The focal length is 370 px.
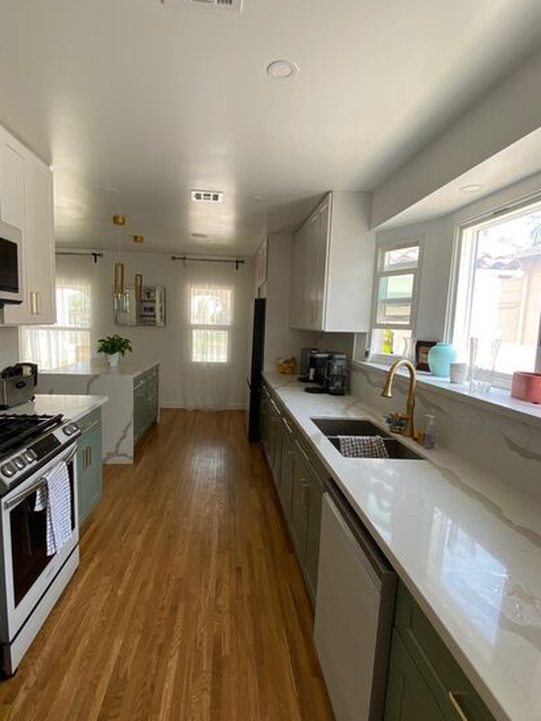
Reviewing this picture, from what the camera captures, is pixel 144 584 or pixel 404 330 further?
pixel 404 330

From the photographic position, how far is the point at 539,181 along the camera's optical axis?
180 centimetres

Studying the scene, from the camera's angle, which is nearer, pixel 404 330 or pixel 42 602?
pixel 42 602

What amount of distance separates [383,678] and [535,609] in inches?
19.9

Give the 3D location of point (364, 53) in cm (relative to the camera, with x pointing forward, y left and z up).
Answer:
(149, -35, 117)

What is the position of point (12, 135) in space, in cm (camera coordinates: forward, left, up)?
(216, 155, 134)

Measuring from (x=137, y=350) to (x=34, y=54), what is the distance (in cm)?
495

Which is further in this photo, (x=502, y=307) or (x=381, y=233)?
(x=381, y=233)

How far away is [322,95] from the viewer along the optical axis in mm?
1765

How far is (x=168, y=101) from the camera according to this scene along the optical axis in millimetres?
1811

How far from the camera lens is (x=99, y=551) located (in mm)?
2328

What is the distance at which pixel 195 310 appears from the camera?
6.17 m

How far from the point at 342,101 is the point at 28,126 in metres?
1.74

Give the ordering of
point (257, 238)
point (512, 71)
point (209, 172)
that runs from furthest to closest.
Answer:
point (257, 238), point (209, 172), point (512, 71)

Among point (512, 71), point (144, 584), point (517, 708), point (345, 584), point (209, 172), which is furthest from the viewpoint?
point (209, 172)

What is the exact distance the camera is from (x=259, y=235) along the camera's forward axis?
4652 millimetres

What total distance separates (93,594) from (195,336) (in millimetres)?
4600

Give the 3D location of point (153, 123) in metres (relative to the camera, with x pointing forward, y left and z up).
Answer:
(2.02, 0.64, 1.28)

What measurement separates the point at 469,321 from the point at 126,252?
208 inches

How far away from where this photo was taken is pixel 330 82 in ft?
5.48

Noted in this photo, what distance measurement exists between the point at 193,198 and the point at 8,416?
89.8 inches

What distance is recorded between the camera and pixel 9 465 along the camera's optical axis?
1.42m

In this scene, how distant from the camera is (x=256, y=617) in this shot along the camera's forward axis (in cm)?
189
